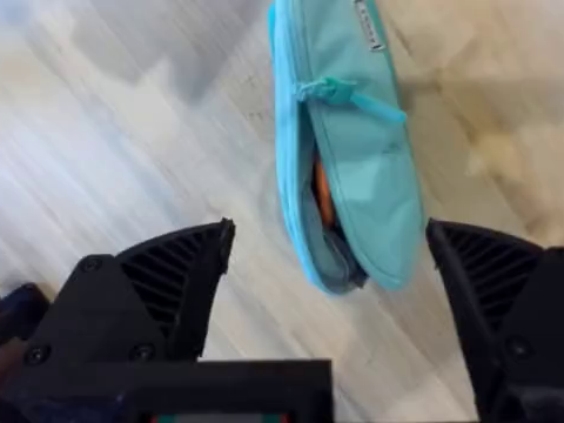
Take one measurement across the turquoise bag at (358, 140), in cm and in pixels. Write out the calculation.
True span: about 9.3 cm
Edges: (275, 152), (407, 134)
Span in pixels = sqrt((407 - 275)^2 + (152 - 134)^2) = 133 px
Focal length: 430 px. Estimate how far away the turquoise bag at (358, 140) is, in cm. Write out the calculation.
Distance = focal length * true span / span in pixels = 430 * 9.3 / 133 = 30.1 cm
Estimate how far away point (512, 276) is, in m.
0.141
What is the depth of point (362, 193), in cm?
29.6
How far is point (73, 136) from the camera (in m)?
0.379
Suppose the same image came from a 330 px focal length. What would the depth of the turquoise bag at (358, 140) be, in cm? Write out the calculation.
Distance = focal length * true span / span in pixels = 330 * 9.3 / 133 = 23.1 cm
